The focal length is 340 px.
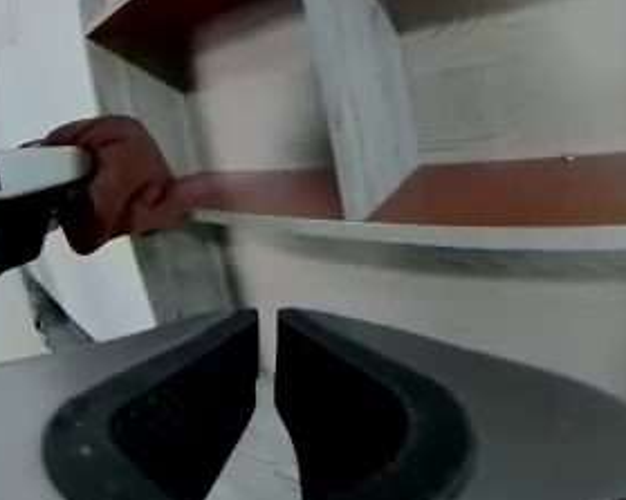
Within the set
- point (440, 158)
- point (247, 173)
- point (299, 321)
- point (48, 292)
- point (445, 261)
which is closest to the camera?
point (299, 321)

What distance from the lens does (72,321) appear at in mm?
1458

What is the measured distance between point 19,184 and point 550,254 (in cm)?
41.1

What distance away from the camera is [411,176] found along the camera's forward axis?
0.273 m

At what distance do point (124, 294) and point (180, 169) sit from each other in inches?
22.74

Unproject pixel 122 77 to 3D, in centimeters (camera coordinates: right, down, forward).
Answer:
(-23.5, -20.3, 33.7)

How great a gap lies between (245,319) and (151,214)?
0.181 metres

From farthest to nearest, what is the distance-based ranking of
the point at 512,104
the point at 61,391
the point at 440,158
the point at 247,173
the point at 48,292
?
the point at 48,292 > the point at 247,173 > the point at 440,158 > the point at 512,104 > the point at 61,391

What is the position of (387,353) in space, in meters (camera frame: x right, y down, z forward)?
(0.019, 0.027, 0.091)

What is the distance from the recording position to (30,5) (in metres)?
0.617

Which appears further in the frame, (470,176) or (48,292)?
(48,292)

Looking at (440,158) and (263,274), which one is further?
(263,274)

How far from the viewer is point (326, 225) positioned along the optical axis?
21.7 centimetres

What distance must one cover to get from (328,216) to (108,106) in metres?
0.310

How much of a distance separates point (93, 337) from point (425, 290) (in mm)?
1415

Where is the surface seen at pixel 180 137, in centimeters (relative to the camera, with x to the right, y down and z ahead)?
(-18.3, -15.0, 42.6)

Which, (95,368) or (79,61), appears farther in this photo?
(79,61)

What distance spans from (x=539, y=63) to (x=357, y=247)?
9.67 inches

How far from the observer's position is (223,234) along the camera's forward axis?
1.629 ft

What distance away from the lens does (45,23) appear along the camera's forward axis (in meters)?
0.593

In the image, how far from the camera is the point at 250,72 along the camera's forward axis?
1.143ft

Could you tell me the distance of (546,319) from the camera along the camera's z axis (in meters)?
0.304

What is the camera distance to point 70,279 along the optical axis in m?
1.195
